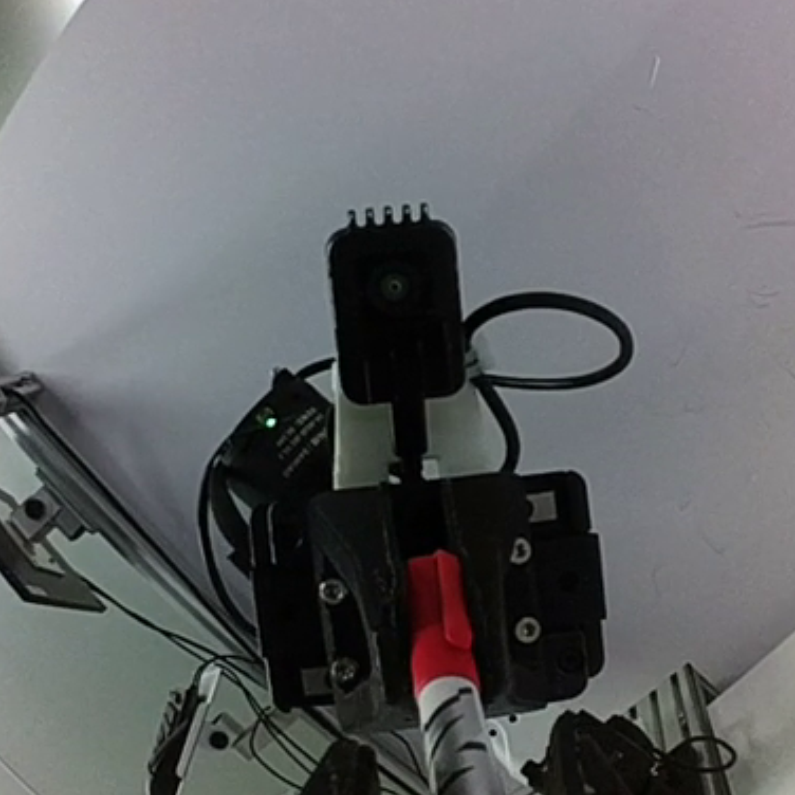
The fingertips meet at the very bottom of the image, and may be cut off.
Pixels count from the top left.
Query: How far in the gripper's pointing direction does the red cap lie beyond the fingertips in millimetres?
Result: 32 mm
